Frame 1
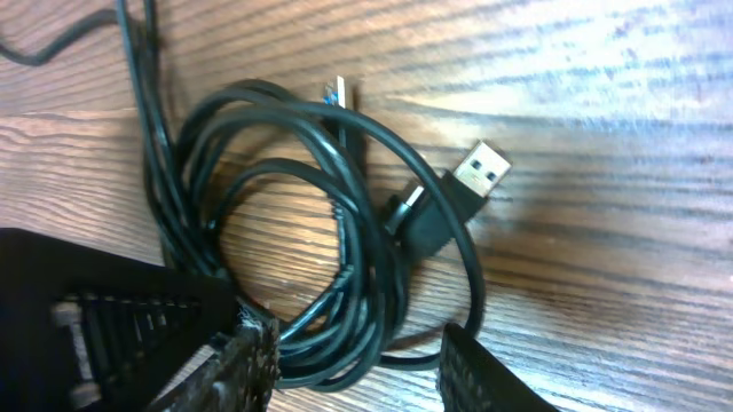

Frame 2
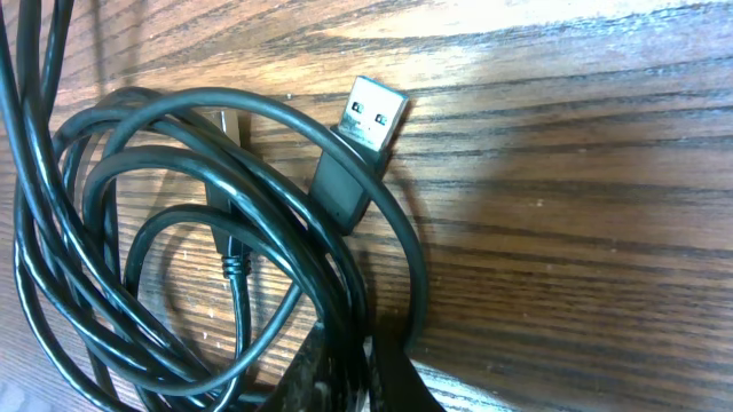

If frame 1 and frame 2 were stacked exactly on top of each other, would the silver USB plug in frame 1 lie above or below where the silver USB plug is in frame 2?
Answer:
below
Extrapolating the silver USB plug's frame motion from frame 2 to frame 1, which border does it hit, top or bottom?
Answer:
bottom
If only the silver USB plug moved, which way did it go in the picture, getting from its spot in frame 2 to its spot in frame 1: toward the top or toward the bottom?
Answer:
toward the bottom
